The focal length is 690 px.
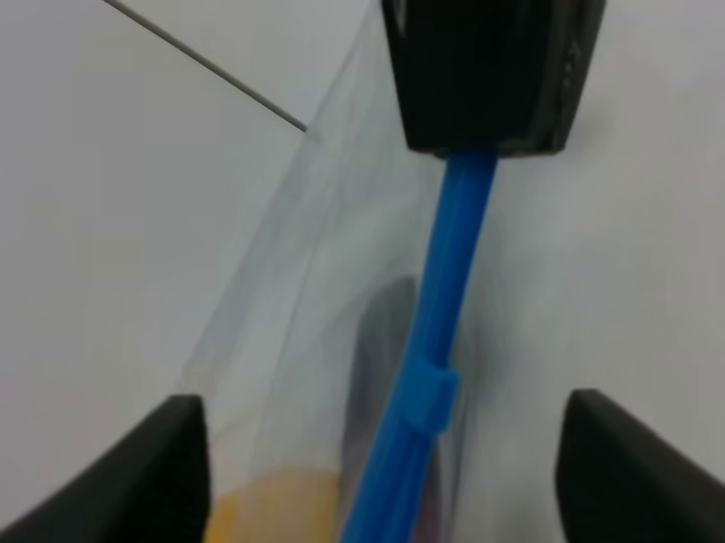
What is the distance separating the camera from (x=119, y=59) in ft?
1.453

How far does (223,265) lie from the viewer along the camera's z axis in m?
0.454

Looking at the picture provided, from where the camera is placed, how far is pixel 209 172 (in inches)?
18.07

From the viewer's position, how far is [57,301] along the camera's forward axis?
0.407m

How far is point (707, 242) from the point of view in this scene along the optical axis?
230 millimetres

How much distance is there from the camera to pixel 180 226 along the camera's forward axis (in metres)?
0.445

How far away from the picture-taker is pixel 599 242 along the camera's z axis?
266 millimetres

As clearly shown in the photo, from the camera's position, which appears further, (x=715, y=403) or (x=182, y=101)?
(x=182, y=101)

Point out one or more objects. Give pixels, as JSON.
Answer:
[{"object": "small blue slider", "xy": [428, 395]}, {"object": "yellow pear", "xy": [273, 509]}]

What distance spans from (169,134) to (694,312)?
13.39 inches

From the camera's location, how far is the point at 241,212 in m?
0.466

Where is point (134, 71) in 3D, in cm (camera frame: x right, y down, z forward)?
(-14.6, -12.6, 44.6)

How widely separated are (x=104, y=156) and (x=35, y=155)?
3.8cm

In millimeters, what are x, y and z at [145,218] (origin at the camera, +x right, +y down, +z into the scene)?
(-136, -31, 436)

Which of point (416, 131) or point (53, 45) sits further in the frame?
point (53, 45)

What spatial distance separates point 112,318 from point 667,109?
32.1 centimetres

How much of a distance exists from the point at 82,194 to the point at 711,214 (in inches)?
13.53

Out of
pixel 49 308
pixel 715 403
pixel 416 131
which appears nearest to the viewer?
pixel 416 131
